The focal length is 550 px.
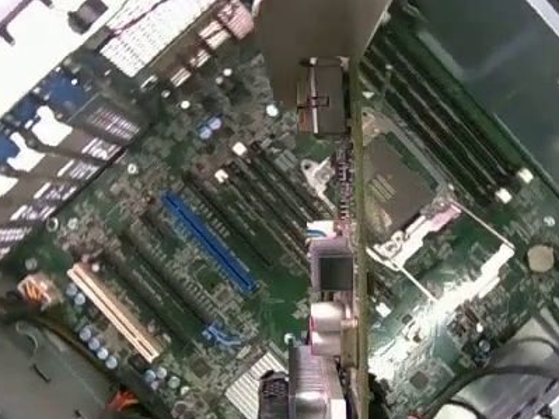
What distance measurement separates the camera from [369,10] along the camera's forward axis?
97mm

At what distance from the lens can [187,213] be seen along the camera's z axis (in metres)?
0.388

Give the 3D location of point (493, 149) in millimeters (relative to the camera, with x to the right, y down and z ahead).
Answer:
(151, -42, 386)

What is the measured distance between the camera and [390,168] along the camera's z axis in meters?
0.389

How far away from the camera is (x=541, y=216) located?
1.273 feet

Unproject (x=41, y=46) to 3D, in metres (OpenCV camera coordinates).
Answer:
(-0.105, -0.071, 0.247)

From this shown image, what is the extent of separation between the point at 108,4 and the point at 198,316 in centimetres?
21.8

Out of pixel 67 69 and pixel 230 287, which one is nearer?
pixel 67 69

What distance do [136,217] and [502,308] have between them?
0.269 metres

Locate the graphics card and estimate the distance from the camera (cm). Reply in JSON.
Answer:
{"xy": [335, 266], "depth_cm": 12.7}

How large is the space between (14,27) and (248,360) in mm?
301

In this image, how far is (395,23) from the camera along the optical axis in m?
0.387

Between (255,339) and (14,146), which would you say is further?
(255,339)

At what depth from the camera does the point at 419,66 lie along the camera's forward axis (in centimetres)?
38.9

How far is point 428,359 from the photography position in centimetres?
38.8

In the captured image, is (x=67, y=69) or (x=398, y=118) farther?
(x=398, y=118)

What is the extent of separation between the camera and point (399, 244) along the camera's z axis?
0.382m

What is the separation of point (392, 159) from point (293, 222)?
0.083 m
